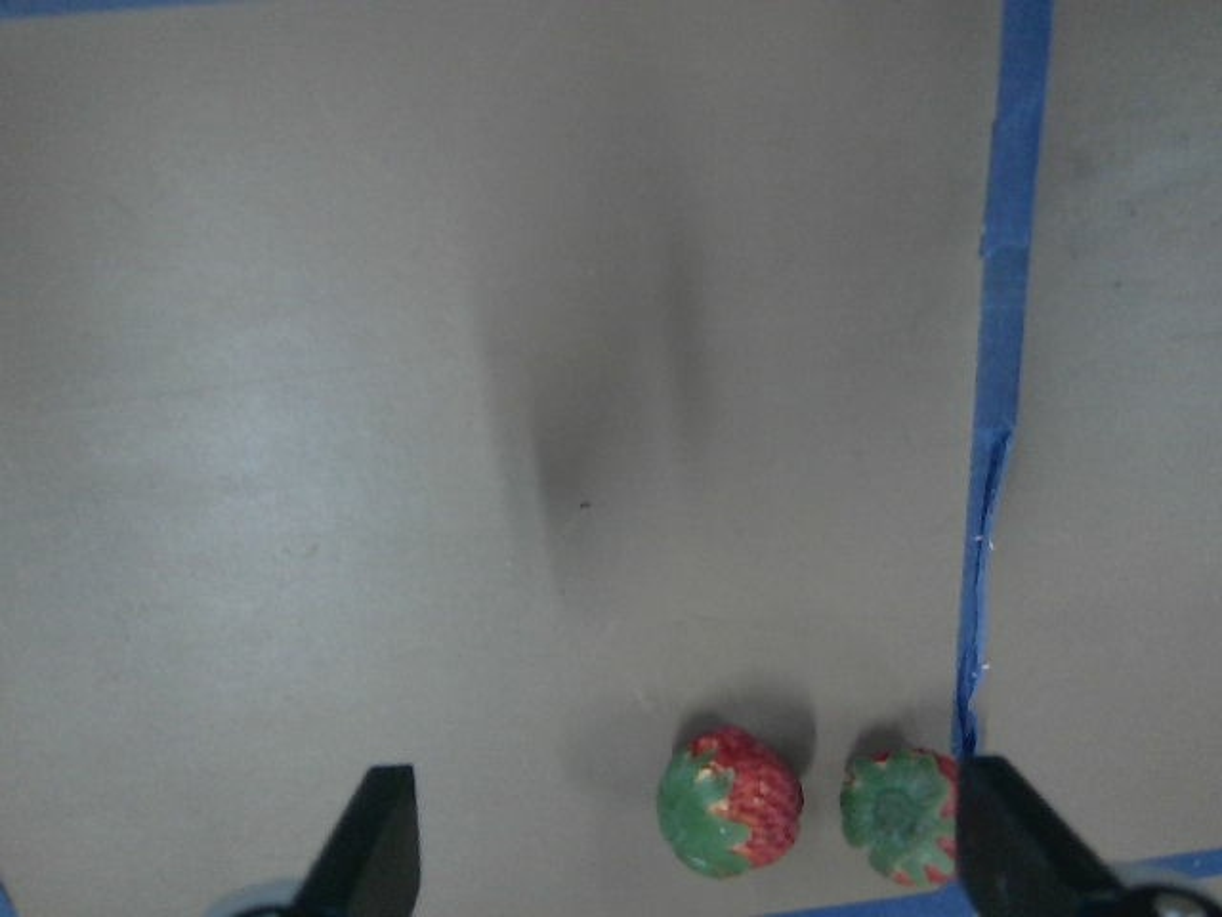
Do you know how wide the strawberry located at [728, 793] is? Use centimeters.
3.0
